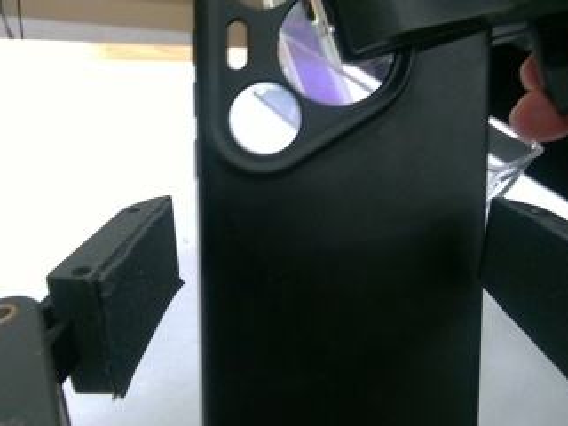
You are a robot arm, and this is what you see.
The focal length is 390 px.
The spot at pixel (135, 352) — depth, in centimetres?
about 7.7 cm
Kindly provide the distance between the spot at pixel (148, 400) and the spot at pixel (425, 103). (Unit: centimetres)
about 15.0 cm
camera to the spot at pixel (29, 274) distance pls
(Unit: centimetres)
about 18.5 cm
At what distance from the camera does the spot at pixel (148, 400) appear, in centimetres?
about 15.6 cm
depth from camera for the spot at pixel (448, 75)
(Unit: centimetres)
about 9.9 cm
